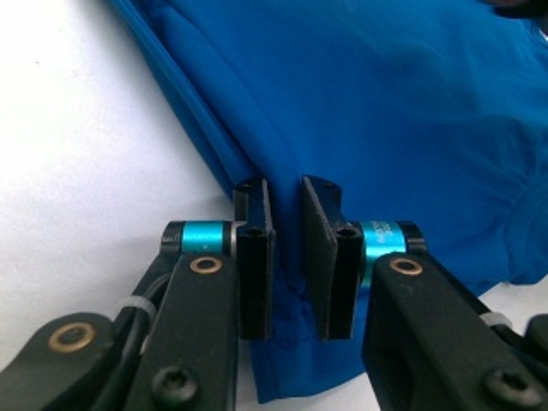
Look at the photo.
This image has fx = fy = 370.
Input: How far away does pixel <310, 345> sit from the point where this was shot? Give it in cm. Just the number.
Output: 11.3
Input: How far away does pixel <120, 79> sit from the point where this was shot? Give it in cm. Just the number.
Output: 11.9
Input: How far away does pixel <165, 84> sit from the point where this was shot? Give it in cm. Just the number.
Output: 11.1
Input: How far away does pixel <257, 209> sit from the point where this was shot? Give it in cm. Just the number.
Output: 9.2
